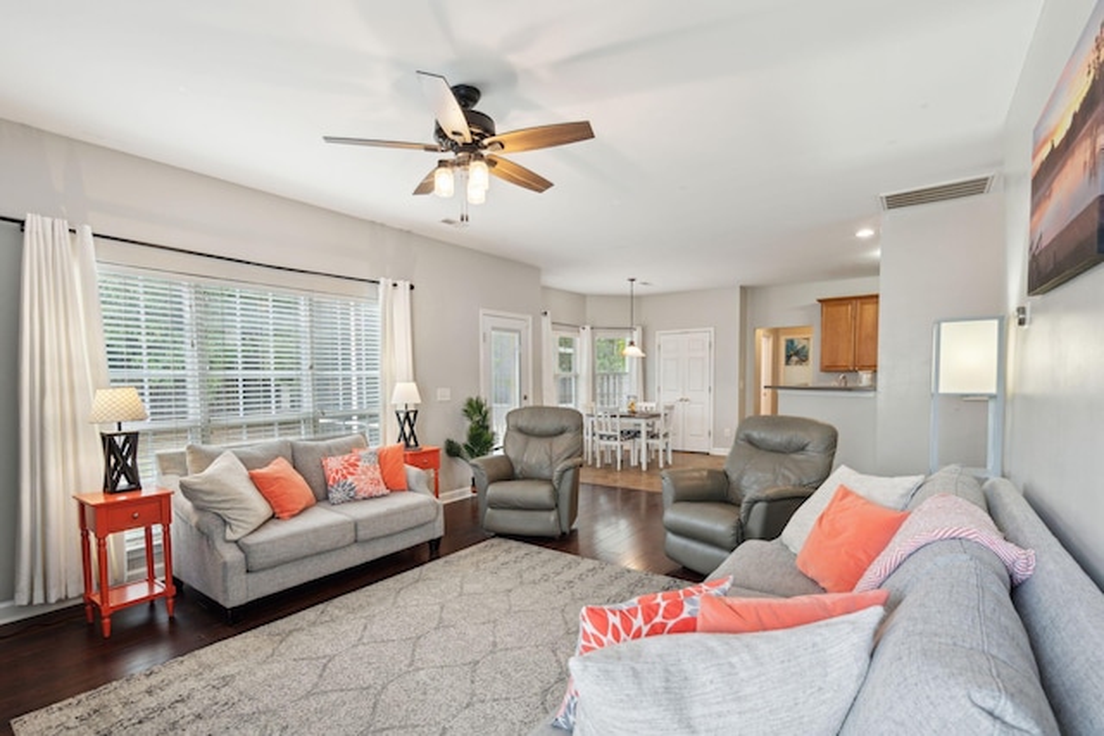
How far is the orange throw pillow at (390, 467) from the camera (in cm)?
385.2
